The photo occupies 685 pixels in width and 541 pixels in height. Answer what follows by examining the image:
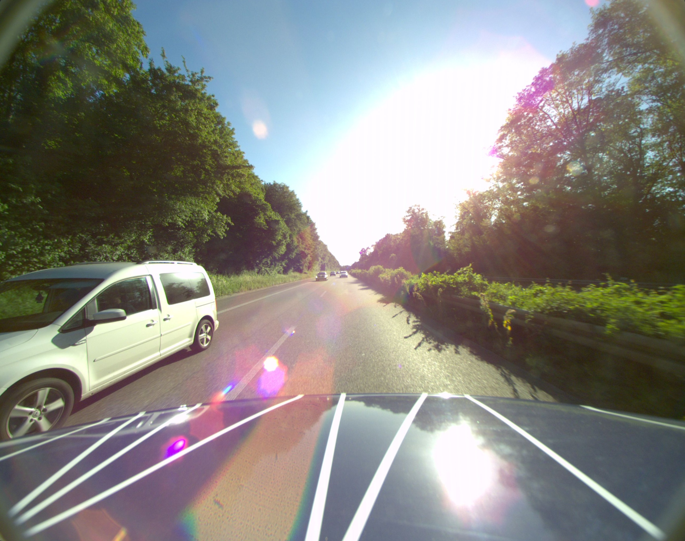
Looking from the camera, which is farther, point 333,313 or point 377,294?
point 377,294

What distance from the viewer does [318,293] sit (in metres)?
17.8

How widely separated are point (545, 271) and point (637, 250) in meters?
7.10

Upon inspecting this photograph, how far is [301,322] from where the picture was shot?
805 cm

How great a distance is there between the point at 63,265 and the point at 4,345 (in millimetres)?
12021

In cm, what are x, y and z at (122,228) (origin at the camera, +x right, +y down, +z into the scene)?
(-1240, -248, 1347)

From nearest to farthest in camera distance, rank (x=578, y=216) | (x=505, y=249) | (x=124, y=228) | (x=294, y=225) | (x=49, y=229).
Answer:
(x=49, y=229) < (x=124, y=228) < (x=578, y=216) < (x=505, y=249) < (x=294, y=225)

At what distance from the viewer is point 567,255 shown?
20.5m

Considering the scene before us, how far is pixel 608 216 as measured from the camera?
63.3 feet

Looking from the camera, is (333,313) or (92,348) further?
(333,313)

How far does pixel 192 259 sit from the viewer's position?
19109 millimetres

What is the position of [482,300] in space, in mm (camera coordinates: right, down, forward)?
(3483, 676, 6051)

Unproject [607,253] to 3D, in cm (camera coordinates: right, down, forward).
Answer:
(1925, -140, 1756)

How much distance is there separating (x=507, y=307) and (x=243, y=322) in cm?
775

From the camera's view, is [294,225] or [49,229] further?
[294,225]

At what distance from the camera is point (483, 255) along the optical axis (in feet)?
111

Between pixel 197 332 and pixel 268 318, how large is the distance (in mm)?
4166

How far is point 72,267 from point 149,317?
11427mm

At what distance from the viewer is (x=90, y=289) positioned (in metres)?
3.20

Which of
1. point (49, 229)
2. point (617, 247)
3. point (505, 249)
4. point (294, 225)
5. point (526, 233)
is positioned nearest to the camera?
point (49, 229)

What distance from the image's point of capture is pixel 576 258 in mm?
19836

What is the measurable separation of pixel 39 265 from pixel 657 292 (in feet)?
96.5

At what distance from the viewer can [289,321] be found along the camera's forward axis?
8.09 m
